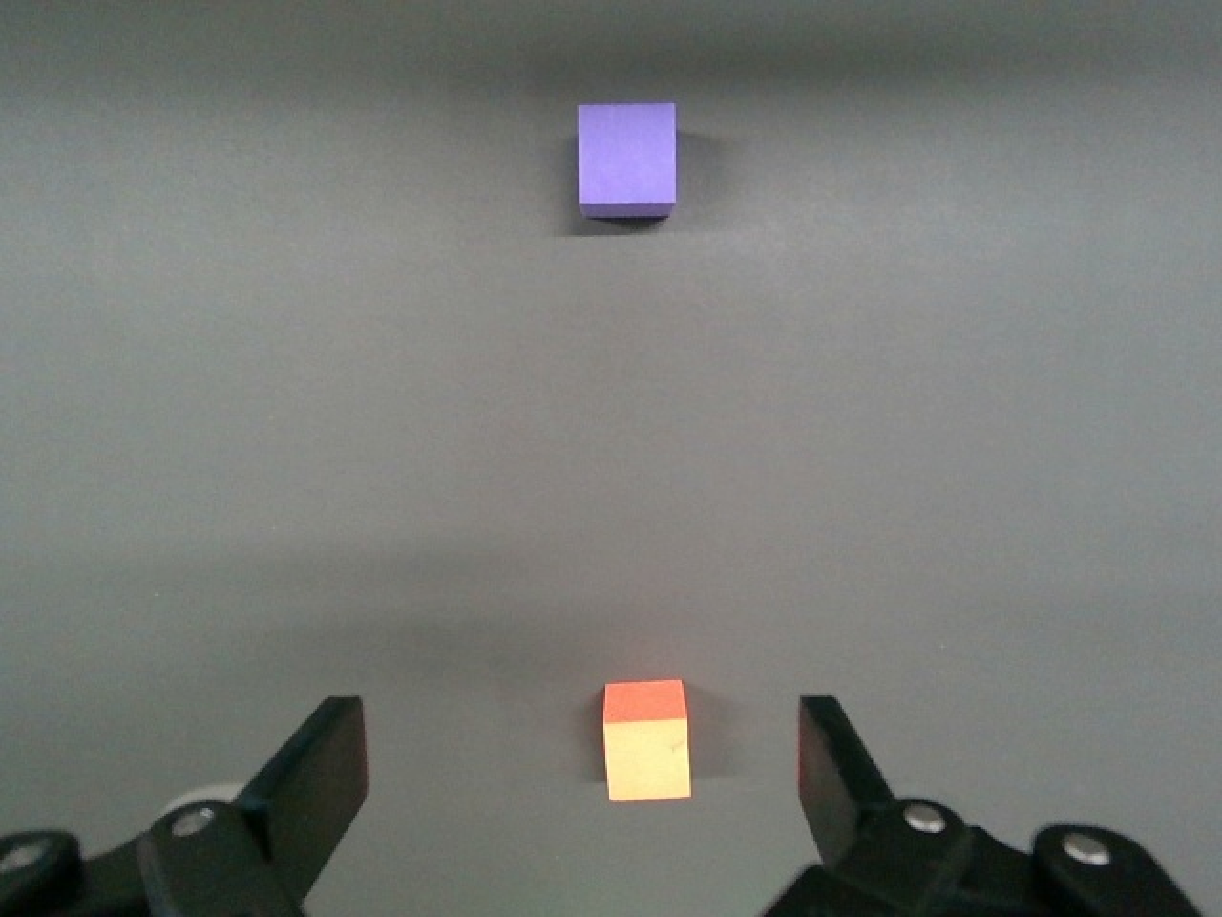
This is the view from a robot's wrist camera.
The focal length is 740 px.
Jaw opening for the orange block @ 642,711? Use inches.
=> I'd estimate 2.3 in.
Please compute the straight-line distance between the orange block @ 642,711 and the purple block @ 625,142. Use inches.
=> About 15.5 in.
I'd like the real length of the orange block @ 642,711, please. Use inches.
=> 3.3 in.
